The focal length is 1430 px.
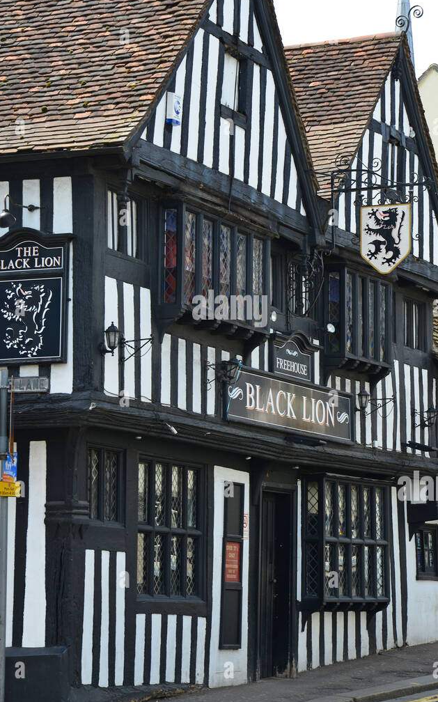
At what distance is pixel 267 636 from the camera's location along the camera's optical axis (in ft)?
60.7

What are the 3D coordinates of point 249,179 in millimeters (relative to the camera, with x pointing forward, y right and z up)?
(17406, 374, 2093)

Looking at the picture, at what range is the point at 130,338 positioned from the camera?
15.1 metres

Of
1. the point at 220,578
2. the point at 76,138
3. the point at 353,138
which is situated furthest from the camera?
the point at 353,138

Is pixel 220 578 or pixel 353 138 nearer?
pixel 220 578

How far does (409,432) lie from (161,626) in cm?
709

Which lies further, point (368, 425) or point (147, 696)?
point (368, 425)

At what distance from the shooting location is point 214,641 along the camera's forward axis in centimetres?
1693

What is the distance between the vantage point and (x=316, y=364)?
19.3 meters

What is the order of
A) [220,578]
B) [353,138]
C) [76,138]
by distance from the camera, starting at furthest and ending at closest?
[353,138], [220,578], [76,138]

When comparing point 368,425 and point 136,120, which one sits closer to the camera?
point 136,120

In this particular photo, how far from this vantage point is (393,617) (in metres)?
21.5

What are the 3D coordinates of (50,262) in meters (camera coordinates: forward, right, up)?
(14.63, -1.73, 0.91)

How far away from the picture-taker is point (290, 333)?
18274 mm

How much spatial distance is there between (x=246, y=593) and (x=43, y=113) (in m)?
6.51

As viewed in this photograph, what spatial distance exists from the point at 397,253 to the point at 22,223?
601 cm

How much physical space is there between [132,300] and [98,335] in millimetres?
863

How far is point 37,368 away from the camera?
1453 cm

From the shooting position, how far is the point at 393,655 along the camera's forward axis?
2068 centimetres

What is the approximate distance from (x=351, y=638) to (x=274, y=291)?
533cm

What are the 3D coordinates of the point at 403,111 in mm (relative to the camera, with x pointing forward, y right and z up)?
(22173, 2870, 3720)

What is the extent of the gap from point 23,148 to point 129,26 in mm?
2643

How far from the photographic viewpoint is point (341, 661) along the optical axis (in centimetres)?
1997
